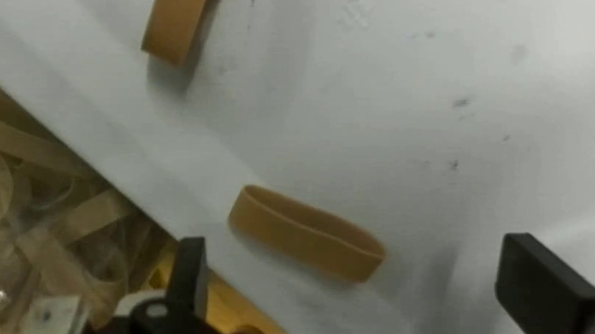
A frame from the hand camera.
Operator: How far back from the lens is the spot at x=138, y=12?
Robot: about 0.164 m
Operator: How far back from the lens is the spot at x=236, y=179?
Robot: about 0.190 m
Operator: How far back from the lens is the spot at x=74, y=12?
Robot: about 0.164 m
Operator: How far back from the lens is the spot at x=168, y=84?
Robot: about 0.174 m
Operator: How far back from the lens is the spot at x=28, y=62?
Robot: about 0.171 m
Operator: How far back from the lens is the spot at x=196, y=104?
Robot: about 0.177 m
